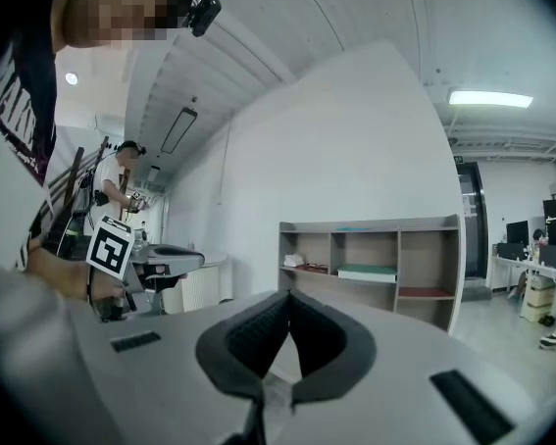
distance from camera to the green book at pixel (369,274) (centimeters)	51.3
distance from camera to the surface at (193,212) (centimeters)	215.5
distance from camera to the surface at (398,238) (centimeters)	47.7
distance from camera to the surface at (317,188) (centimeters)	86.9
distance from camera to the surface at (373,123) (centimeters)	65.8
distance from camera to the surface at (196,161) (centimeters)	238.3
